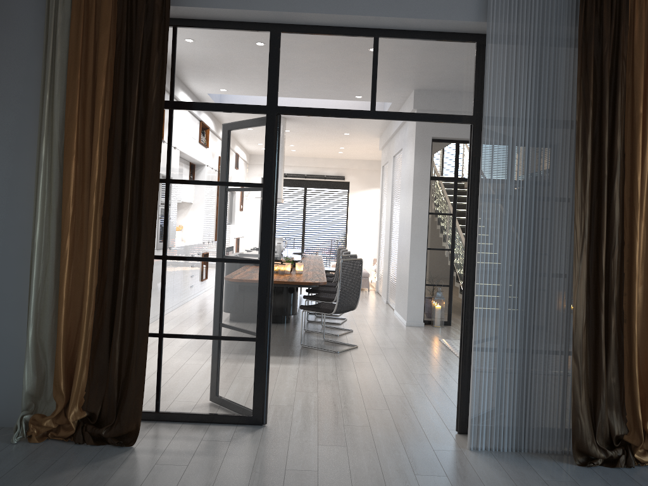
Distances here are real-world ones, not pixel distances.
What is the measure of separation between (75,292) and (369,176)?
13326 mm

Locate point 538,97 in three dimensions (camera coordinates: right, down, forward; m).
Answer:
(1.36, -0.83, 3.55)

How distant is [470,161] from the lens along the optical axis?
3.79m

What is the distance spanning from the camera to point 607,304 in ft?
11.4

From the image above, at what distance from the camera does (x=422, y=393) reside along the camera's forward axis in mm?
4681

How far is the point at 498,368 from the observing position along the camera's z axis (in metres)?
3.53

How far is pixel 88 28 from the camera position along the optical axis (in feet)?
11.4

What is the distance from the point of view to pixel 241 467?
3.11m

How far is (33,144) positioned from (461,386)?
3.20 m

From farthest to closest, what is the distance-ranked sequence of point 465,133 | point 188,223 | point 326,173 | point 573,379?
point 326,173 → point 465,133 → point 188,223 → point 573,379

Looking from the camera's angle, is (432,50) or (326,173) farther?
(326,173)

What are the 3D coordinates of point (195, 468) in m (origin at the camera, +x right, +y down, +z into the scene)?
(-0.70, 1.32, 3.07)

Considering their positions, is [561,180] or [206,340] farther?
[206,340]

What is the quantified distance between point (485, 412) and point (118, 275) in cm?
244

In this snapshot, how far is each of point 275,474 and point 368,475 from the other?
51cm

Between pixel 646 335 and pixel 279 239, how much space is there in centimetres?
641

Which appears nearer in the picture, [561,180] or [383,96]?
[561,180]

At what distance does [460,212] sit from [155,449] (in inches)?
384

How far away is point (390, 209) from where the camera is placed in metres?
10.4

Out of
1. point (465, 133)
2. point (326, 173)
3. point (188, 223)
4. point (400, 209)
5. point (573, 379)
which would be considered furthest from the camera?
point (326, 173)

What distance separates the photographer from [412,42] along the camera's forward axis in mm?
3779

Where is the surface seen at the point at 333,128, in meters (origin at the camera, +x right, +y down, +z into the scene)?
(0.20, -2.02, 11.30)

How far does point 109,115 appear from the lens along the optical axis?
11.4ft
